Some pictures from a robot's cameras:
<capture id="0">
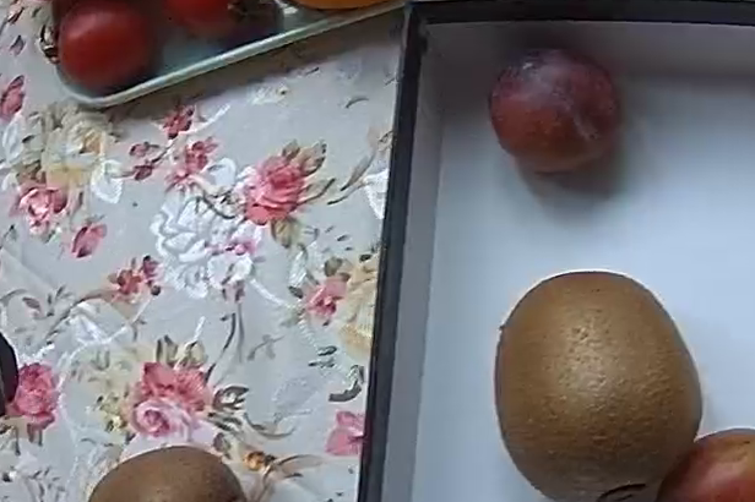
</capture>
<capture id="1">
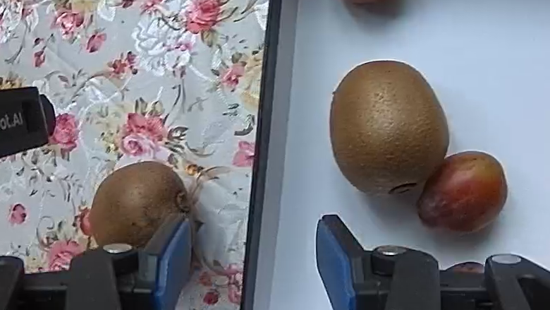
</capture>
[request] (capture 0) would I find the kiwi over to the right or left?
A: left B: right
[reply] B: right
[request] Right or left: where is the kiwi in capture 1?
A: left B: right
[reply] B: right
